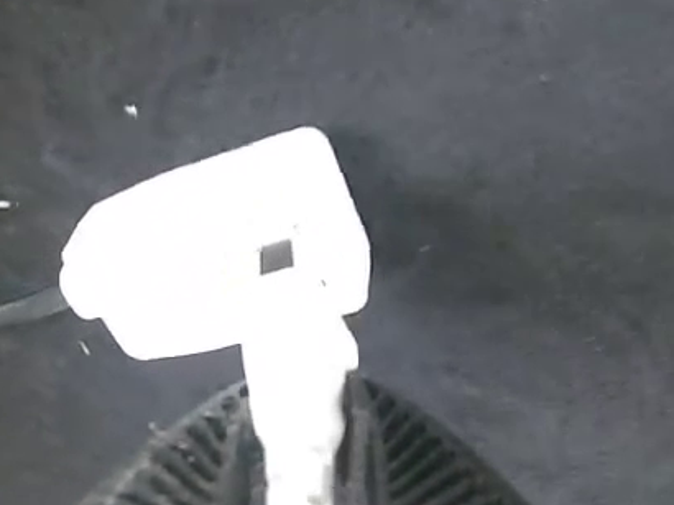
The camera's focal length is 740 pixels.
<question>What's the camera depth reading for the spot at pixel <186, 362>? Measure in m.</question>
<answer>Around 0.163 m.</answer>
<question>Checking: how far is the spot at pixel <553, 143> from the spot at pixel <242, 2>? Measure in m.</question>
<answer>Around 0.055 m.</answer>
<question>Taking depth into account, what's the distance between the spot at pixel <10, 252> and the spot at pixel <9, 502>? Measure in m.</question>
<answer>Around 0.087 m.</answer>
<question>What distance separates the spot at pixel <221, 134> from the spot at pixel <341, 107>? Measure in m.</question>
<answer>Around 0.021 m.</answer>
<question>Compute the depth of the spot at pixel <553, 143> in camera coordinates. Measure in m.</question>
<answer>Around 0.125 m.</answer>
